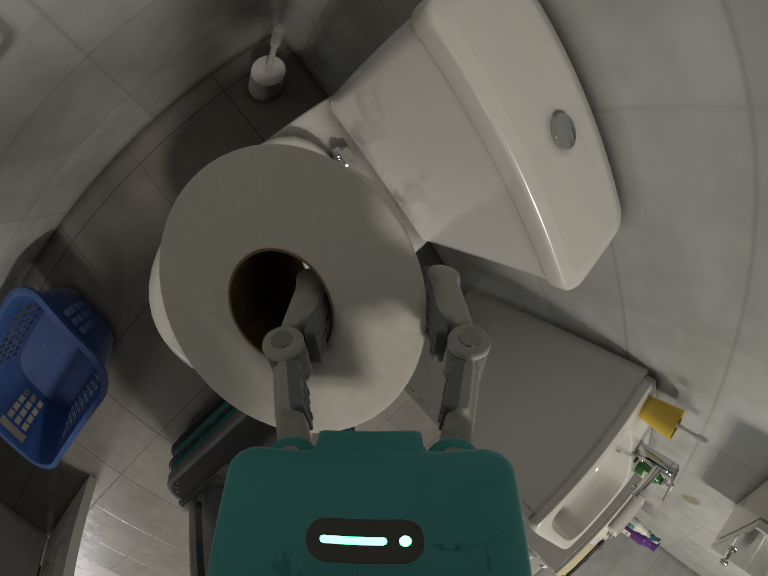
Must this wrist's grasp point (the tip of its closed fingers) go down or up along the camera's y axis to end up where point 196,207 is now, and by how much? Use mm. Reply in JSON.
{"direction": "up", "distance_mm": 32}

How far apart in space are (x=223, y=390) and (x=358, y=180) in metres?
0.097

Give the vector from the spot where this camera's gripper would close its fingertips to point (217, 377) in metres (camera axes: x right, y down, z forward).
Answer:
(-0.064, 0.032, -0.001)

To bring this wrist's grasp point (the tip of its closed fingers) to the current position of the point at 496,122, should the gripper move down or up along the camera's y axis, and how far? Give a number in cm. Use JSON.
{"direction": "up", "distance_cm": 15.8}

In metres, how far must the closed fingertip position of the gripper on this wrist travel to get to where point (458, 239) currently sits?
0.450

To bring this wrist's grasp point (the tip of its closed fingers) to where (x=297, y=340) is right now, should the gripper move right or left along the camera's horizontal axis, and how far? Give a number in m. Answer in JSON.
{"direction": "left", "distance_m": 0.023}

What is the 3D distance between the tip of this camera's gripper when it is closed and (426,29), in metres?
0.263

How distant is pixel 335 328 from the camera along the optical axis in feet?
0.365

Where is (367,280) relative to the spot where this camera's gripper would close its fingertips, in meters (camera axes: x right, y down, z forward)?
(-0.003, -0.006, -0.014)

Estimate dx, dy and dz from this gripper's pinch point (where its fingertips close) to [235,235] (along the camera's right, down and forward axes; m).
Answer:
(-0.047, -0.022, -0.018)

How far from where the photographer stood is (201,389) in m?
0.989

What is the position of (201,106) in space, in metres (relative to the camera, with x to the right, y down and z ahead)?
(-0.535, -0.532, 0.773)

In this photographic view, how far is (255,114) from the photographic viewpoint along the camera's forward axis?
847mm

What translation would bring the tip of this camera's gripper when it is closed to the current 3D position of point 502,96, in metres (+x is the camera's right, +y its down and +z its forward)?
(0.114, -0.184, 0.143)

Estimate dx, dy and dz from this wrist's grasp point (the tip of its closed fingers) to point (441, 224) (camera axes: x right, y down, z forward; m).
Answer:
(0.100, -0.112, 0.434)

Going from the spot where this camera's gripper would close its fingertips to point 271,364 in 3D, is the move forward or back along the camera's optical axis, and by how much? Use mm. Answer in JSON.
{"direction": "back", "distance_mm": 27}

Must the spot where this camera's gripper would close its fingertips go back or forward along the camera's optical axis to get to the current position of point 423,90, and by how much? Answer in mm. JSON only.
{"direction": "forward", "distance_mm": 196}

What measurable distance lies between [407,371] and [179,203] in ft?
0.331

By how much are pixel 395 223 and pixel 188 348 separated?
0.307 ft

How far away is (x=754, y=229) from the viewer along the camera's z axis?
213 mm
